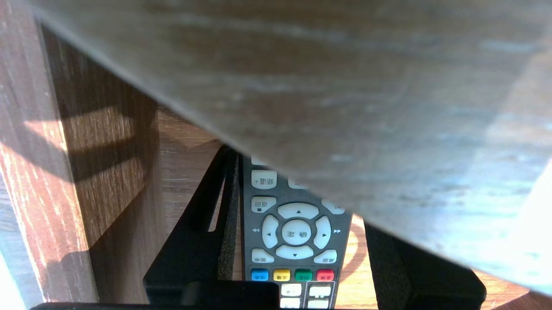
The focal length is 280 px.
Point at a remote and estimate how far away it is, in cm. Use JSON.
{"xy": [295, 241], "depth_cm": 12.7}
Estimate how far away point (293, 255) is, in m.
0.131
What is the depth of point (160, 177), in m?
0.124
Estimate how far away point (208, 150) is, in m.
0.125
